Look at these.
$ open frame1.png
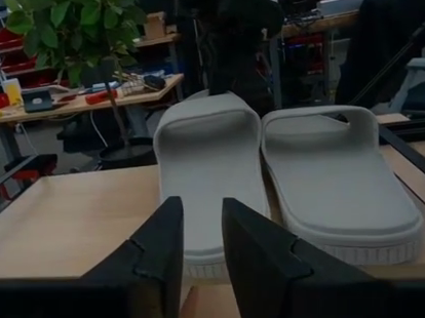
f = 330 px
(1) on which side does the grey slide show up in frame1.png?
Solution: right
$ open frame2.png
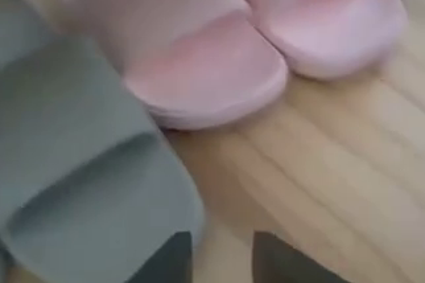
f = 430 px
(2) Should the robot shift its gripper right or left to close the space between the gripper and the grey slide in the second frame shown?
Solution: left
